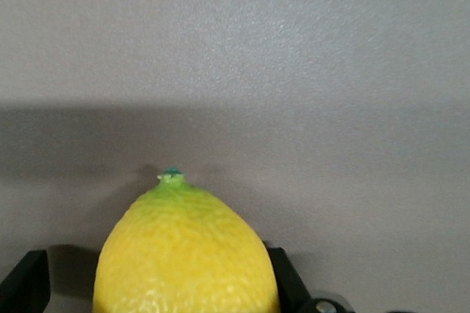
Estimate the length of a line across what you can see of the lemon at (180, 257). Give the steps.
Actual size ≈ 5.2 cm
Endpoints: (100, 257), (268, 257)
Apparent size = 268 − 100 = 168 px
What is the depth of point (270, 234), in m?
0.15
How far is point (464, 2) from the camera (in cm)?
14.3
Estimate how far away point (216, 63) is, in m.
0.14
